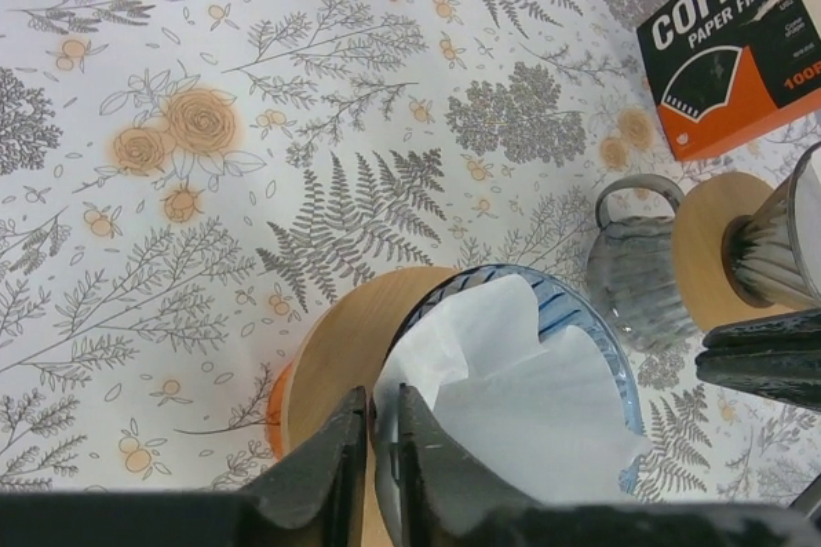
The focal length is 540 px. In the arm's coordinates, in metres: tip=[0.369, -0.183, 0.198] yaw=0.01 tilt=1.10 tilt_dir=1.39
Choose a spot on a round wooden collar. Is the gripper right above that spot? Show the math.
Round wooden collar: at (342, 354)
Going straight down, the gripper lands at: (381, 403)
Gap right in the image ≈ 0.001 m
Gap up in the image ≈ 0.021 m
Image right, in the arm's axes = (cos(yaw), sin(yaw)) = (cos(0.01), sin(0.01)) = (1.000, 0.010)
Image up, in the arm's axes = (-sin(yaw), cos(yaw)) = (-0.010, 1.000)
Move = gap right × image right + gap up × image up = 0.001 × (1.000, 0.010) + 0.021 × (-0.010, 1.000) = (0.001, 0.021) m
Goal = tip + move = (0.369, -0.183) + (0.001, 0.021) = (0.370, -0.162) m
Length of the move = √(0.001² + 0.021²) = 0.021 m
Lined up (within 0.02 m)? 0.021 ≥ 0.02, so no
